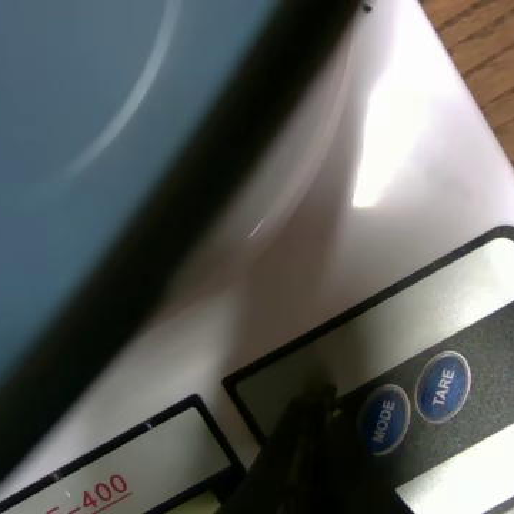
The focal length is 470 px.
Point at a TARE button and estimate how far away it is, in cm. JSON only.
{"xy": [443, 384], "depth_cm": 9.6}
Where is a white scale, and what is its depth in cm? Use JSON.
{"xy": [380, 286], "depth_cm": 9.4}
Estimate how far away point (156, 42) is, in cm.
10.3
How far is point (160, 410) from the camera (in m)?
0.10
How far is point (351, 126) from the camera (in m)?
0.09
